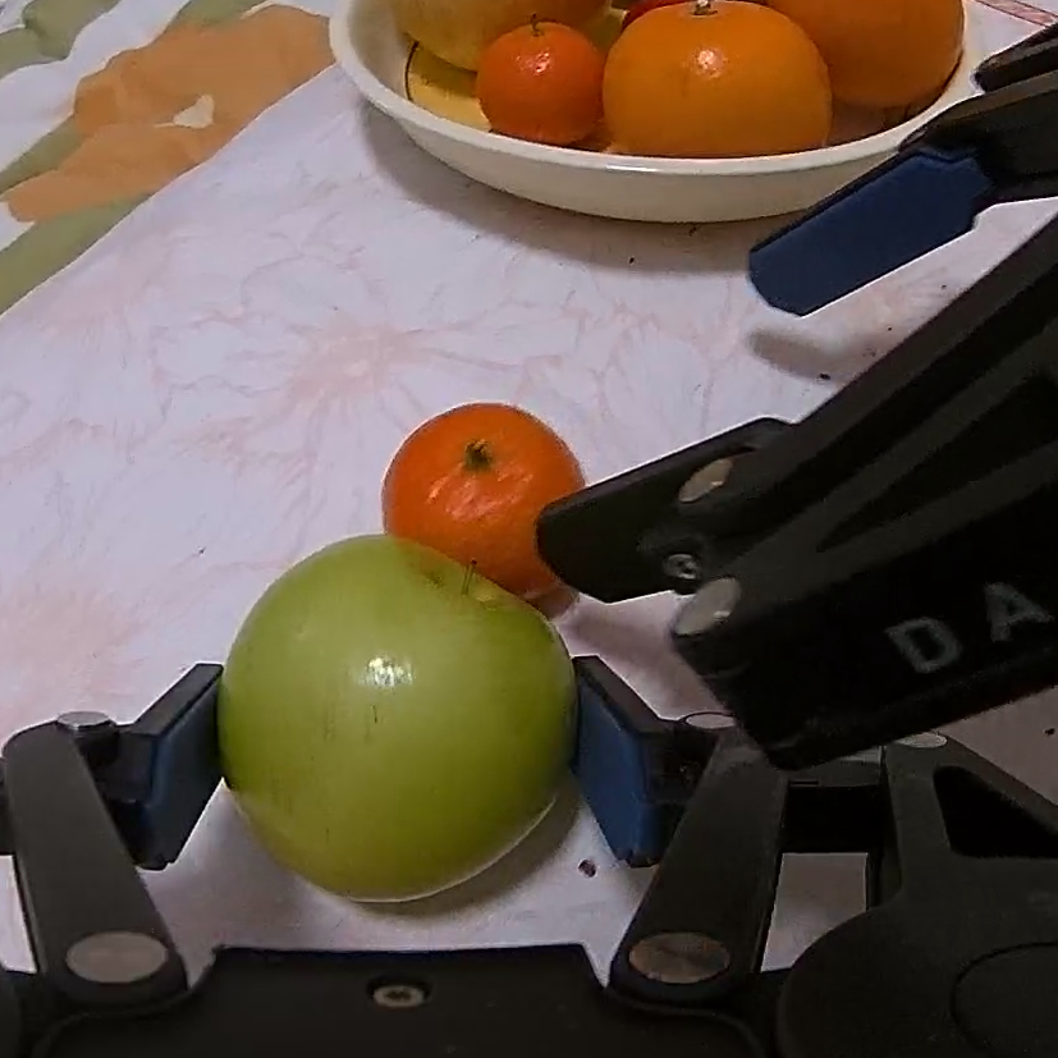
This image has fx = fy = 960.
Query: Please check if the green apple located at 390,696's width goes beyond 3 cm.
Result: yes
